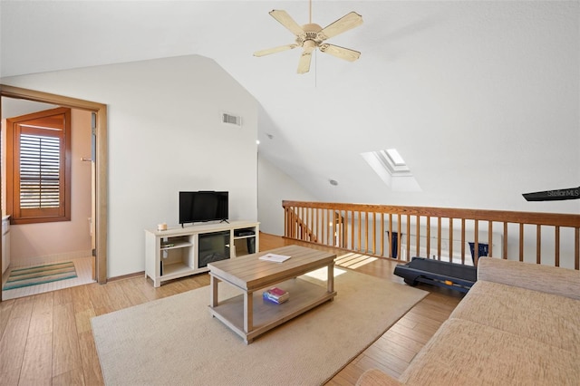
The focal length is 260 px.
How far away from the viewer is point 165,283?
123 inches

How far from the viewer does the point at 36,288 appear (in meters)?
2.90

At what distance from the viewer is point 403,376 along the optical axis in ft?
3.21

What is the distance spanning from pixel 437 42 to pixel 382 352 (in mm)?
3010

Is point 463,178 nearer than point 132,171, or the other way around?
point 132,171

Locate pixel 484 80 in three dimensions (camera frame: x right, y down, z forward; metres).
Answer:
(2.18, -1.27, 2.88)

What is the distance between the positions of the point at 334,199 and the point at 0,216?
6.25 m

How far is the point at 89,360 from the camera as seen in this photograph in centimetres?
175

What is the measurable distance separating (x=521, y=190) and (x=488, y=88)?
2.03m

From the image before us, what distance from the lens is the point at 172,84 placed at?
11.9 feet

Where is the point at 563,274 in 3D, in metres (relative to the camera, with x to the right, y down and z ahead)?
(1.85, 0.55, 1.74)

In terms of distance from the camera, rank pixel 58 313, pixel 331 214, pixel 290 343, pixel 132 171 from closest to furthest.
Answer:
pixel 290 343 < pixel 58 313 < pixel 132 171 < pixel 331 214

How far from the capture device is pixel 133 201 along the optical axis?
3.31 m

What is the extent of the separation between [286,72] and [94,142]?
2736 mm

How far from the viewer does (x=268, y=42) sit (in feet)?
10.7

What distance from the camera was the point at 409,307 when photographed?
2.48 meters

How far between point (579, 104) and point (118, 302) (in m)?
5.21

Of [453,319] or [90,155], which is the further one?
[90,155]

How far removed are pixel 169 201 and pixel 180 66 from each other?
1962 mm

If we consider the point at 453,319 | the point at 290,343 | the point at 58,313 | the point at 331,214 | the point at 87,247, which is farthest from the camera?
the point at 331,214

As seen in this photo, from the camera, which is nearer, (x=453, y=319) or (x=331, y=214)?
(x=453, y=319)

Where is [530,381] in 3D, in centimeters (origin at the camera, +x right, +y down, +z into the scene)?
(89, 70, 95)

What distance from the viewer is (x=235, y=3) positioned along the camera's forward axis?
7.93 ft
